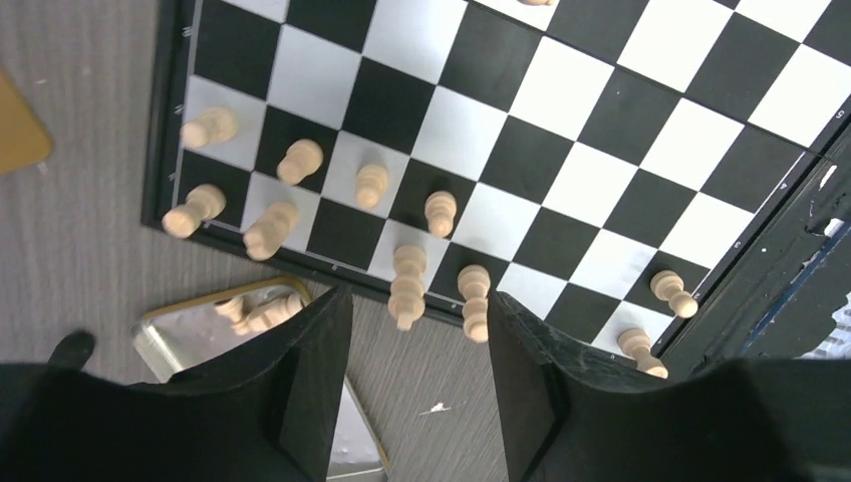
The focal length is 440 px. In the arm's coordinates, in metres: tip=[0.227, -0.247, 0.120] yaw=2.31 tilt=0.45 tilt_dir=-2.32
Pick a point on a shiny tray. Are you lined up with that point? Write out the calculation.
Shiny tray: at (166, 343)
Spot straight below the gripper: (423, 219)
Error right in the picture: about -0.175 m
Error up in the picture: about -0.106 m
Picture right, in the arm's axes = (cos(yaw), sin(yaw)) = (cos(2.31), sin(2.31)) = (-0.674, 0.739)
Picture up, in the arm's axes = (-sin(yaw), cos(yaw)) = (-0.739, -0.674)
Move = error right * picture right + error up * picture up = -0.175 * (-0.674, 0.739) + (-0.106) * (-0.739, -0.674) = (0.196, -0.058) m
Target = tip + move = (0.227, -0.247) + (0.196, -0.058) = (0.423, -0.305) m
Length of the move = sqrt(0.196^2 + (-0.058)^2) = 0.204 m
Lined up (within 0.02 m)? 0.204 >= 0.02, so no
